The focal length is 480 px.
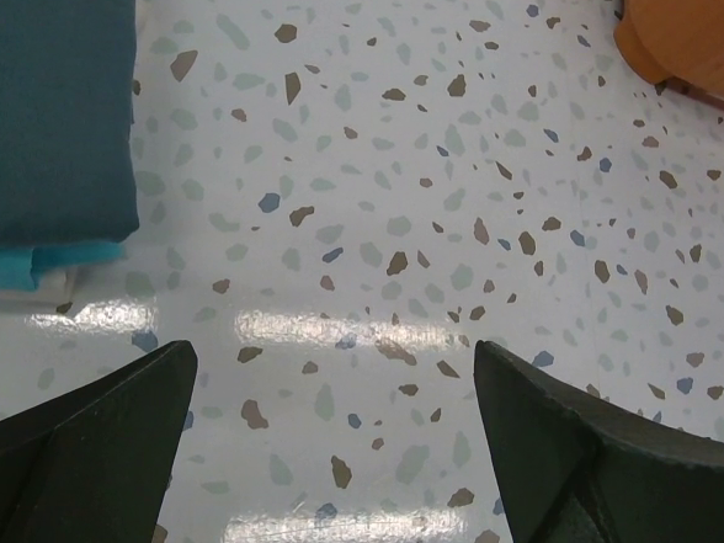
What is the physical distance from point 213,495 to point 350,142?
24.2 centimetres

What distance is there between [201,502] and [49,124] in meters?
0.203

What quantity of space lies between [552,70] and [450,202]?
0.579ft

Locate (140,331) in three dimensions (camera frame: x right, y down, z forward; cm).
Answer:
(-12.6, 3.4, 27.2)

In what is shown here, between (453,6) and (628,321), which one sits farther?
(453,6)

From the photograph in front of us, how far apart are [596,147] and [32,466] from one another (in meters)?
0.449

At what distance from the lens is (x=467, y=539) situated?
29.8cm

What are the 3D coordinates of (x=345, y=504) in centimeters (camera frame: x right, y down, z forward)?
(-1.0, 13.7, 28.1)

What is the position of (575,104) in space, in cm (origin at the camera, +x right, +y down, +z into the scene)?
(18.8, -14.7, 42.1)

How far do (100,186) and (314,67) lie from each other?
0.647ft

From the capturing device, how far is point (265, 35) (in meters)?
0.345

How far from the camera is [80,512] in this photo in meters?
0.086

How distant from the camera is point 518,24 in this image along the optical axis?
1.395 ft

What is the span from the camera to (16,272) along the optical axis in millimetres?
217

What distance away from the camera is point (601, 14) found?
18.21 inches

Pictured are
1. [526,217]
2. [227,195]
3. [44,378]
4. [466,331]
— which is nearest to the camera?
[44,378]

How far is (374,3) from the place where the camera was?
38.2 centimetres

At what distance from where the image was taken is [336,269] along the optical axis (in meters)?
0.317

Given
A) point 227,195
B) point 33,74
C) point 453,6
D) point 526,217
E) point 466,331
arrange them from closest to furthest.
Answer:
point 33,74 < point 227,195 < point 466,331 < point 526,217 < point 453,6

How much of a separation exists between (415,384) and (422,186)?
14.2 cm

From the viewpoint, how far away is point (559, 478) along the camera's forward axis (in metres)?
0.088

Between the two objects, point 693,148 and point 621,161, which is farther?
point 693,148

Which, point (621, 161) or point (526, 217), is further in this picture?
point (621, 161)
